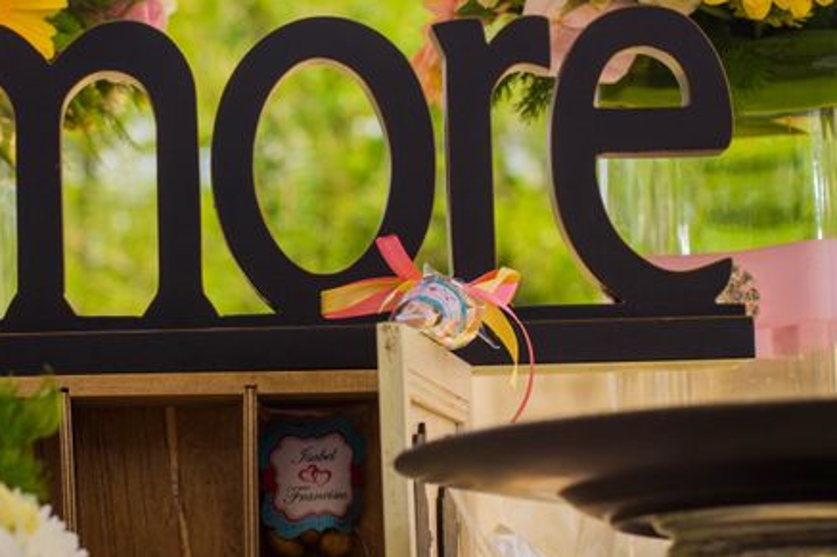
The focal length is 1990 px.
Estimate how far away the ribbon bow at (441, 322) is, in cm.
172.7
